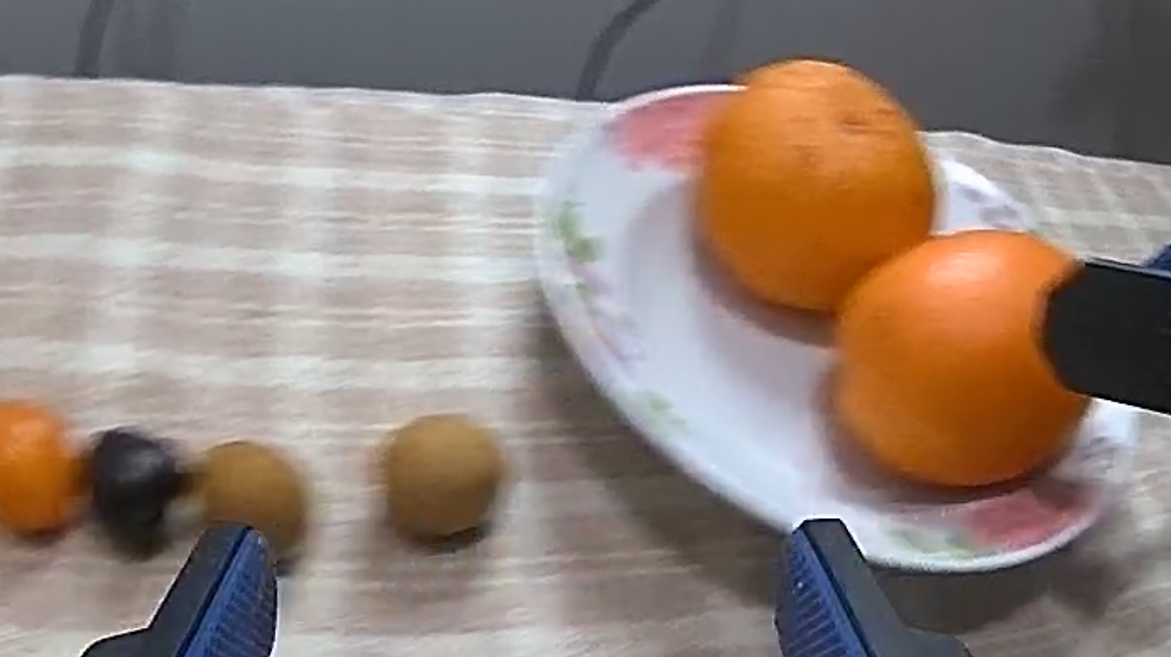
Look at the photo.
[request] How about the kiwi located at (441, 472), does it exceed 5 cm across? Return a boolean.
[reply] false
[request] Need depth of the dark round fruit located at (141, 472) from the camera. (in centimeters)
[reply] I'd say 20 cm.
